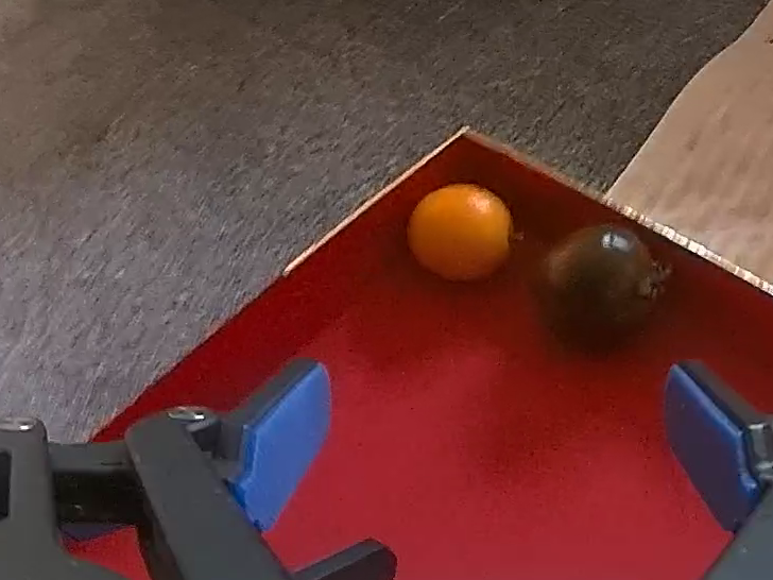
Suppose two grippers wait at opposite side edges of the image. Which one, left or right, has the longer reach to the tomato at (597, 285)?
Answer:
Left.
Suppose a pointer is wrongly resting on the orange fruit at (461, 232) instead of the tomato at (597, 285). To fix it, should it slide right or left in the picture?
Answer:
Right.
